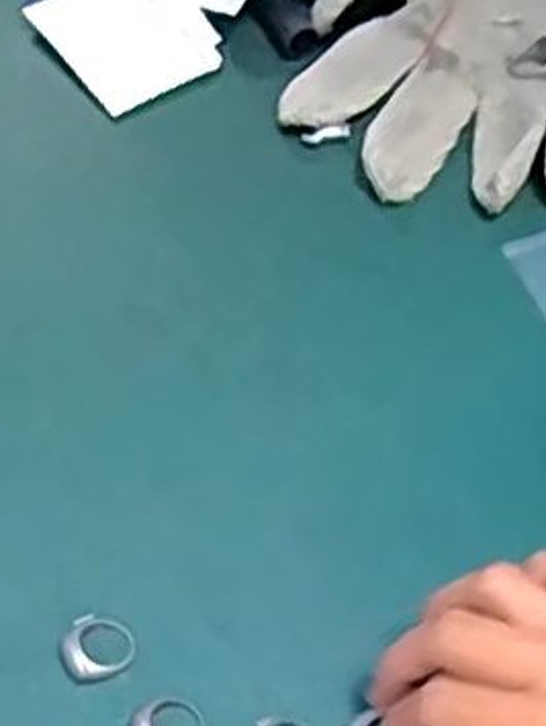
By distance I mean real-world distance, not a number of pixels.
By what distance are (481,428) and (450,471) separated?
23 mm

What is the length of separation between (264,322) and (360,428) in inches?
2.41

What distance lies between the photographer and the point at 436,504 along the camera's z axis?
1.404 feet

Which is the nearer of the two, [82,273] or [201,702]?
[201,702]

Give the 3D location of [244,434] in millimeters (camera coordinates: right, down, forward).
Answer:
(-11, 27, 447)

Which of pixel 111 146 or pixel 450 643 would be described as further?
pixel 111 146

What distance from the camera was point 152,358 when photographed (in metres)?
0.465

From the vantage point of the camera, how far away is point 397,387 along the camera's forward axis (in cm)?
46.4

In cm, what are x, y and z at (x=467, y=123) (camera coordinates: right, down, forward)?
(8.6, -10.5, 54.2)

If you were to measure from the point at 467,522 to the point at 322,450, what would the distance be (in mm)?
61

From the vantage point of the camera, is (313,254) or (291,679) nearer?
(291,679)

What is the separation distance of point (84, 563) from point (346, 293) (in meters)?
0.158

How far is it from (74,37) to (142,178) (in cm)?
9.0

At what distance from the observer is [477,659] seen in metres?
0.331

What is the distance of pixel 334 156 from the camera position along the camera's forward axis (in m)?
0.534

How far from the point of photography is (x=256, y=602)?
1.317 feet

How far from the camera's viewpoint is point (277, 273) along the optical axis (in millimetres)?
494

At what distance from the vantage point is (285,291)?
1.600ft

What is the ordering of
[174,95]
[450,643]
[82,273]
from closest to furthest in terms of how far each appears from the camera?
[450,643] < [82,273] < [174,95]

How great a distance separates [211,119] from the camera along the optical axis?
21.68 inches

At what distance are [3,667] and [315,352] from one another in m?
0.172

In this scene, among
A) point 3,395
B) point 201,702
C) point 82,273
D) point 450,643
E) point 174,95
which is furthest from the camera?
point 174,95

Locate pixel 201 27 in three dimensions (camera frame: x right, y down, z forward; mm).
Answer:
(-33, -153, 573)
